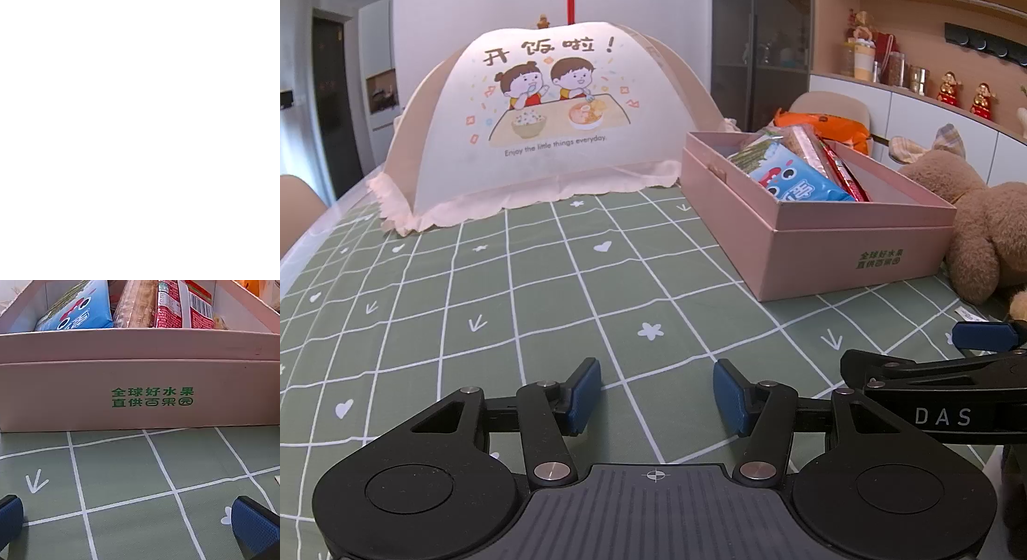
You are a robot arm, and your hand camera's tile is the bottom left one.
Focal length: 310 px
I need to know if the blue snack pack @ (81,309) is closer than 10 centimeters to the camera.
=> no
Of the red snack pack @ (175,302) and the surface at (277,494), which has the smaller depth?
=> The nearer one is the surface at (277,494).
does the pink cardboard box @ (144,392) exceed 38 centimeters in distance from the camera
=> no
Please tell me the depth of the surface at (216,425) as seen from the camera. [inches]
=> About 8.0 inches from the camera.
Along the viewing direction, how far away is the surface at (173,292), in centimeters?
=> It's about 23.8 centimeters away.
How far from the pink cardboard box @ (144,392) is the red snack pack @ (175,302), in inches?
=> Looks like 3.6 inches.
